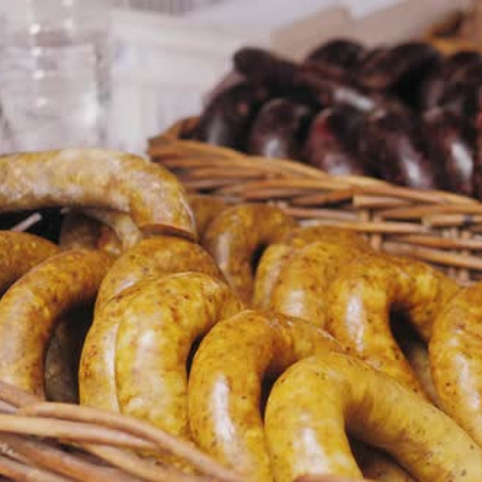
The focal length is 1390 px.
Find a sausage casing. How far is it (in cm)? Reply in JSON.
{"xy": [108, 293], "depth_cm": 73.8}
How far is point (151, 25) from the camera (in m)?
1.246
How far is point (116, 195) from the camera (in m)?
0.781
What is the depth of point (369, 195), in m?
0.903
